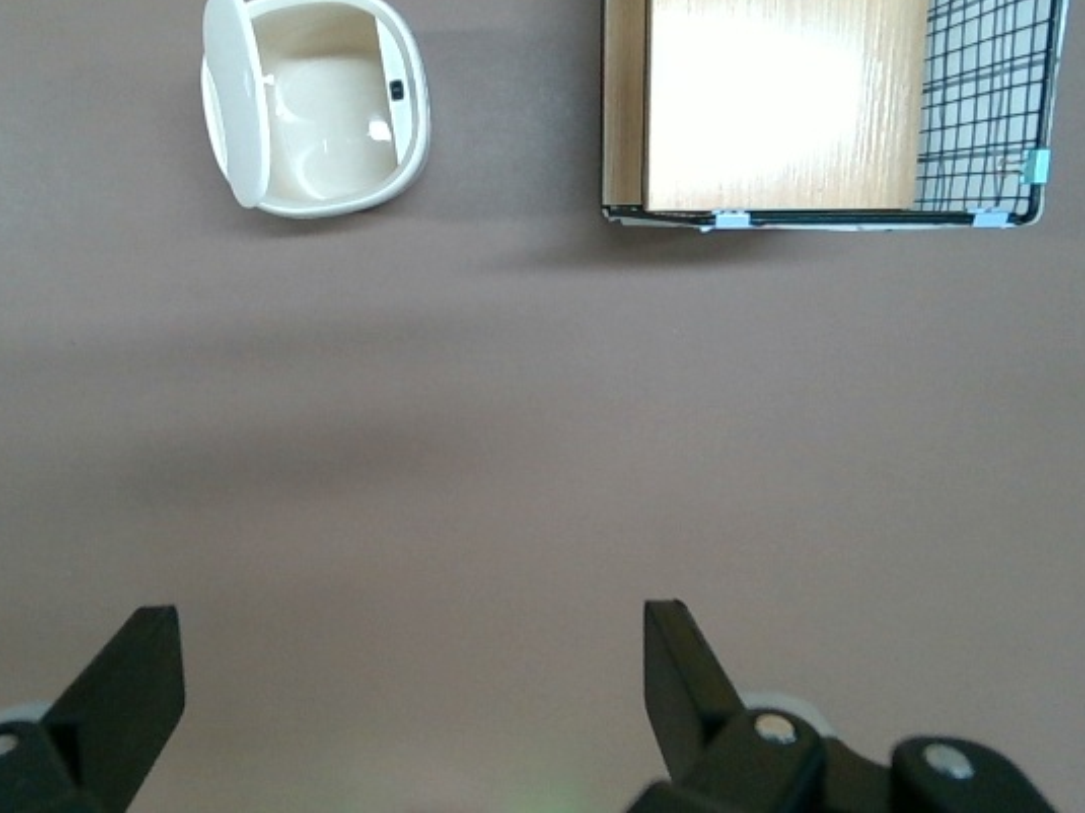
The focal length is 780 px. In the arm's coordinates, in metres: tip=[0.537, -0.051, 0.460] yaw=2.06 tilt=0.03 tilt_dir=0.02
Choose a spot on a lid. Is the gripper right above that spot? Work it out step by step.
Lid: pixel (232, 63)
Where the gripper would land: (467, 304)
Gap right in the image ≈ -0.123 m
Gap up in the image ≈ 0.156 m
Image right, in the arm's axes = (cos(yaw), sin(yaw)) = (cos(2.06), sin(2.06)) = (-0.470, 0.883)
Image up, in the arm's axes = (-sin(yaw), cos(yaw)) = (-0.883, -0.470)
Move = gap right × image right + gap up × image up = -0.123 × (-0.470, 0.883) + 0.156 × (-0.883, -0.470) = (-0.080, -0.182) m
Goal = tip + move = (0.537, -0.051) + (-0.080, -0.182) = (0.457, -0.233) m
Distance to move = √((-0.080)² + (-0.182)²) = 0.199 m
Lined up (within 0.02 m)? 0.199 ≥ 0.02, so no
